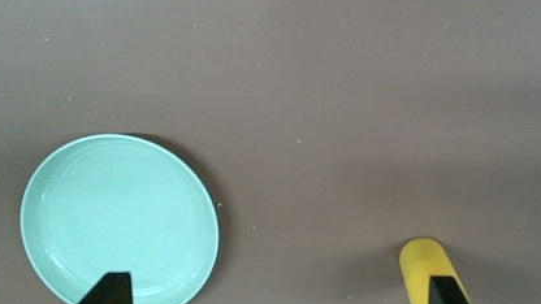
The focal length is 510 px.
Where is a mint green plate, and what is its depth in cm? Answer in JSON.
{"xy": [112, 204], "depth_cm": 51.1}
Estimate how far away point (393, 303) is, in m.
0.528
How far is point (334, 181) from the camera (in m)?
0.507
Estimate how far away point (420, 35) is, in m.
0.480
